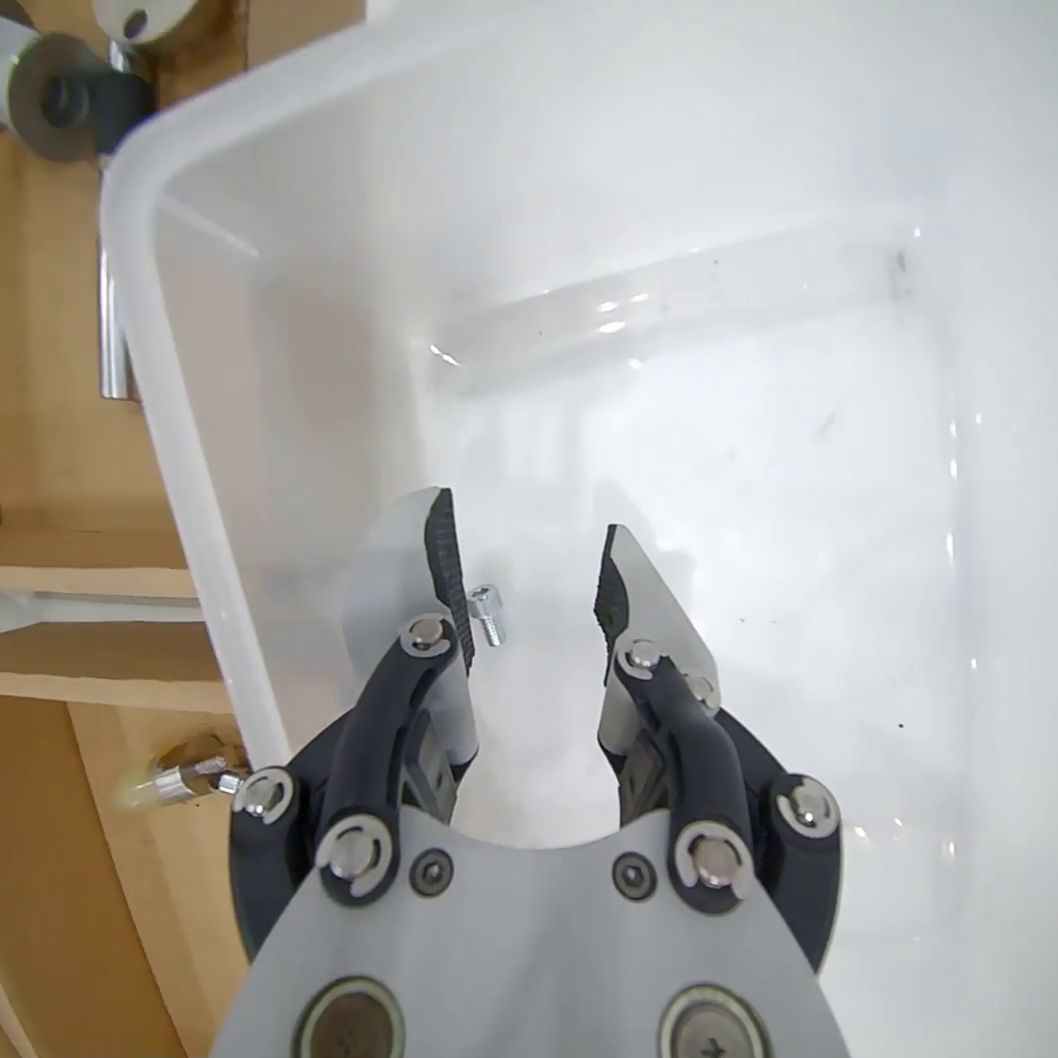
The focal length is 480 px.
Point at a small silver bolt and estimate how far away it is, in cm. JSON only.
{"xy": [489, 613], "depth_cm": 18.1}
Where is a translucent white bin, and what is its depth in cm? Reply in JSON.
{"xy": [141, 300], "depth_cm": 9.2}
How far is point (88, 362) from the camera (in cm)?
19.6
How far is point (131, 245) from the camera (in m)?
0.089
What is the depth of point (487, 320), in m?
0.168
